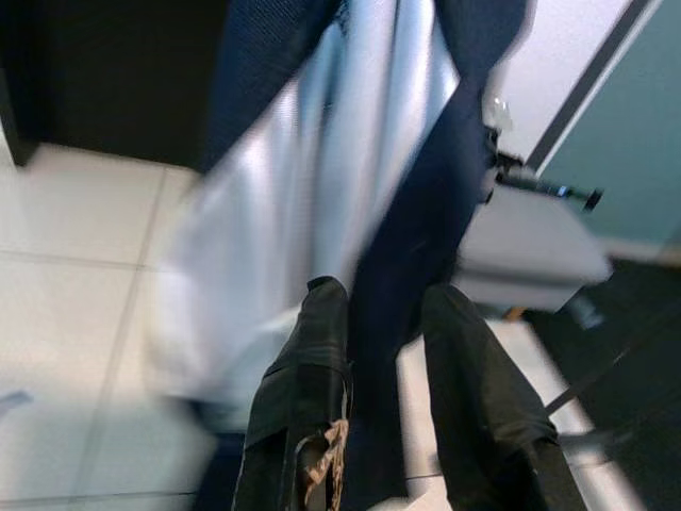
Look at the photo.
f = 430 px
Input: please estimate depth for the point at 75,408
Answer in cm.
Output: It's 83.1 cm away.
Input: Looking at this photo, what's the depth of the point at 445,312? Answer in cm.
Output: Its depth is about 8.6 cm.
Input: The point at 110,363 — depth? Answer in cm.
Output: Close to 89.0 cm.
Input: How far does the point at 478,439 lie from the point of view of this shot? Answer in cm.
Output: Maybe 6.4 cm.
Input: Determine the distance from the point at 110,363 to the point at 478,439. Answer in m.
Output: 0.984 m or so.
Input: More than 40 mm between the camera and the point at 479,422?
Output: Yes
